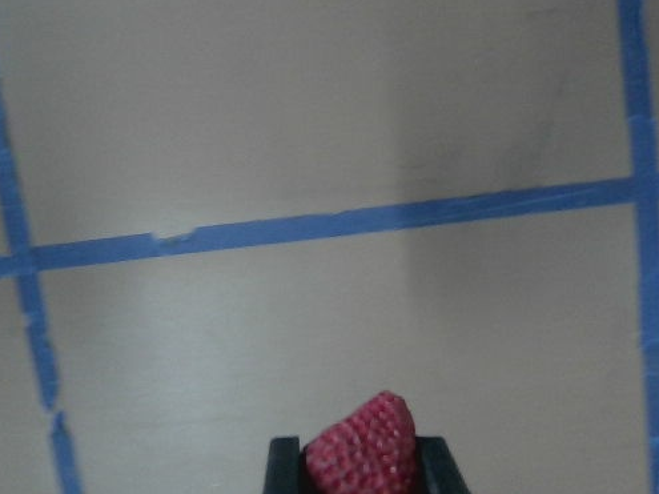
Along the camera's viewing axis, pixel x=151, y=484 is 25.9 centimetres out.
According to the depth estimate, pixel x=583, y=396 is 25.1 centimetres from the camera.
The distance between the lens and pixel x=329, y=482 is 13.6 centimetres.
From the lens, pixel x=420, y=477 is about 14.3 centimetres away.
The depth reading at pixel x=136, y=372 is 25.2 centimetres.
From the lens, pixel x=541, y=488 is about 25.7 centimetres away.
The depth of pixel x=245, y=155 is 23.9 centimetres.
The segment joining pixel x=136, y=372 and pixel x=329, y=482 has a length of 14.0 centimetres.
